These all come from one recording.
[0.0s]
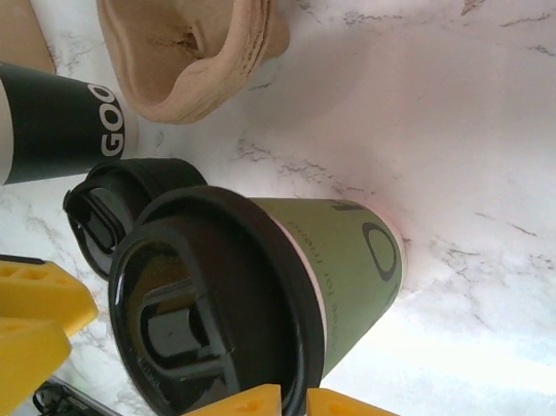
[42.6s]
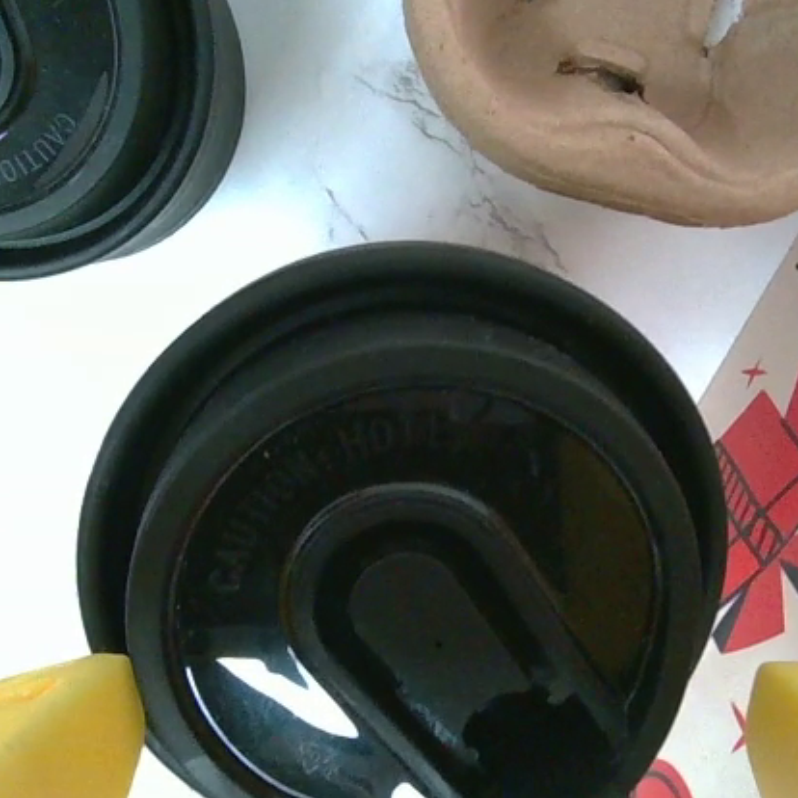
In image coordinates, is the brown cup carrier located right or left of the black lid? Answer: right
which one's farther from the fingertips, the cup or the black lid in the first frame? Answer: cup
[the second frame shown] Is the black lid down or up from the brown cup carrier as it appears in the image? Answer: down
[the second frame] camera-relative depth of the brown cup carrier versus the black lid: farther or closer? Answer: farther
